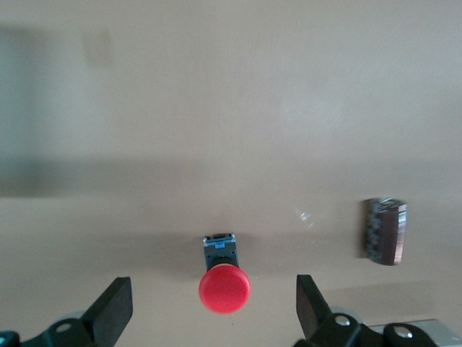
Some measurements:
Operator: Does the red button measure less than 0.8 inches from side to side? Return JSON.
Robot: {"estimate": false}
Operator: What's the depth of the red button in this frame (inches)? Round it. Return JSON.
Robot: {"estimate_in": 8}
